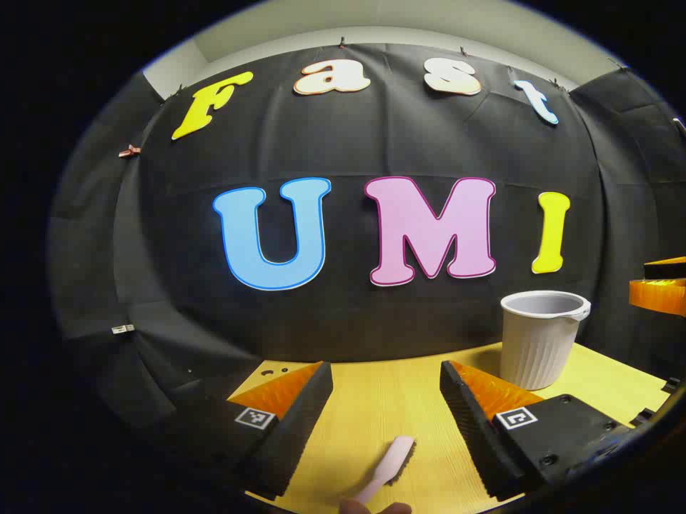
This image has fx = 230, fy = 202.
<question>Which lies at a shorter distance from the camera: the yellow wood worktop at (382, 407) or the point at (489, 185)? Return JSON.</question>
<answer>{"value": "yellow wood worktop at (382, 407)"}</answer>
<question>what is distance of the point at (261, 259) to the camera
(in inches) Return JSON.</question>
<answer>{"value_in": 21.3}</answer>
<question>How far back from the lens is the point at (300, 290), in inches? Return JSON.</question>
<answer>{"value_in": 22.0}</answer>
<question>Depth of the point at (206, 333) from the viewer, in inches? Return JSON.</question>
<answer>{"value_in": 22.3}</answer>
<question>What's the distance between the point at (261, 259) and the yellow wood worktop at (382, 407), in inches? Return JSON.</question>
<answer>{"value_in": 19.2}</answer>
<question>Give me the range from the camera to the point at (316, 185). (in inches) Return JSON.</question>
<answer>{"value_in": 20.3}</answer>
